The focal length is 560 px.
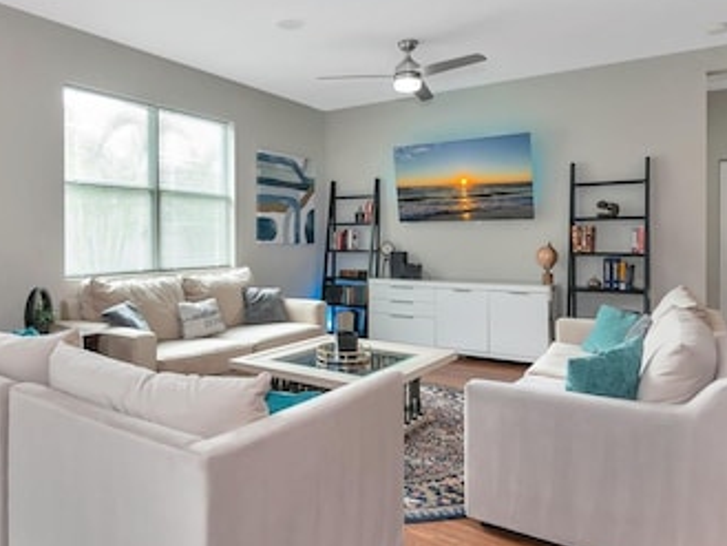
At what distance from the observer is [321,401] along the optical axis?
173 cm

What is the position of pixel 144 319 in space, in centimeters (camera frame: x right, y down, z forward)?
(-161, 33, 398)

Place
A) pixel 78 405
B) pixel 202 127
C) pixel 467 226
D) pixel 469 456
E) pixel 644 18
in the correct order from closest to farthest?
pixel 78 405 < pixel 469 456 < pixel 644 18 < pixel 202 127 < pixel 467 226

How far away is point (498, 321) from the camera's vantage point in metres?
5.38

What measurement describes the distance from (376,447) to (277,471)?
534 millimetres

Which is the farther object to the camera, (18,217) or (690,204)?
(690,204)

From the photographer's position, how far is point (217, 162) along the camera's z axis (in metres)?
5.26

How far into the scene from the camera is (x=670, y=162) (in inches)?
200

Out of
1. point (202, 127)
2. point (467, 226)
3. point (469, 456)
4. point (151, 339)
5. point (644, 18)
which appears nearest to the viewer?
point (469, 456)

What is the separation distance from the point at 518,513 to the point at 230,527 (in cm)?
146

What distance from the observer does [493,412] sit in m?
2.42

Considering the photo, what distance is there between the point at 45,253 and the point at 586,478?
3484mm

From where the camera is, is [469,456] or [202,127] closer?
[469,456]

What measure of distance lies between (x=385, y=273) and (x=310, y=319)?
1578mm

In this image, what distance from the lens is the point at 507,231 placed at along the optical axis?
19.0ft

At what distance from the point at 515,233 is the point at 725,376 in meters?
3.59

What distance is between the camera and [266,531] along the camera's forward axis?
1.46 m

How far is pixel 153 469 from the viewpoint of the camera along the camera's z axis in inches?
53.5

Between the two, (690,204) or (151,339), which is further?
(690,204)

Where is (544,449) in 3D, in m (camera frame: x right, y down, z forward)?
(0.69, 0.68, 2.34)

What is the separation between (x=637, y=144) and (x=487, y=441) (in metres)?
3.80

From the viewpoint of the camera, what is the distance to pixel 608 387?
90.9 inches

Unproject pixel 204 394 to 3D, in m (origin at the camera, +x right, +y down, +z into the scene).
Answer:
(-0.44, 0.33, 1.52)
